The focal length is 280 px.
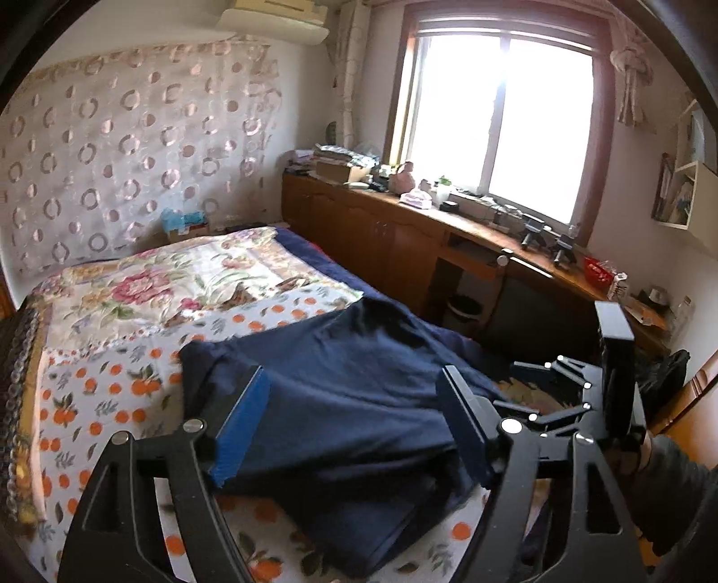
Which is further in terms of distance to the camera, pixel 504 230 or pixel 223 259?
pixel 504 230

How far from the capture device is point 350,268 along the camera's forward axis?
1841mm

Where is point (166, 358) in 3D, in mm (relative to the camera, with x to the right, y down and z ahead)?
(-246, 73, 305)

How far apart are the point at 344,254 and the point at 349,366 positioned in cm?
154.8

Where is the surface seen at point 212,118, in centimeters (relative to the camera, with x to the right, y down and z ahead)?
(-95.4, -126.9, 141.0)

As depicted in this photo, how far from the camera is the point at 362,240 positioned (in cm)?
169.5

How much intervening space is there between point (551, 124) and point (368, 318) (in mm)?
1675

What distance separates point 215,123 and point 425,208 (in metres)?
1.525

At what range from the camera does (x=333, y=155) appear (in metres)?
1.648

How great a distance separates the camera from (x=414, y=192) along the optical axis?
4.923ft

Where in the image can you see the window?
(502, 117)

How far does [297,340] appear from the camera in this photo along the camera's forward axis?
380mm

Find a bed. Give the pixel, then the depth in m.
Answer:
[134, 314], 0.727 m

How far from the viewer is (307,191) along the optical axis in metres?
1.917

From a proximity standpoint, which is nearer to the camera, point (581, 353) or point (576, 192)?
point (581, 353)

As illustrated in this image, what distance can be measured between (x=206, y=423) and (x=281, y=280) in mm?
979

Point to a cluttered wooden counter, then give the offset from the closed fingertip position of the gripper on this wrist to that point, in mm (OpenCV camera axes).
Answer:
(471, 224), offset (664, -475, 1262)

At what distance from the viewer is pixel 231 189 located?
5.919 feet

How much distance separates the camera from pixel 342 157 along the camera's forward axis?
161.9cm

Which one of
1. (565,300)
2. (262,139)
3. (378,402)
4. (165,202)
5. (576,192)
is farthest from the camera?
(262,139)
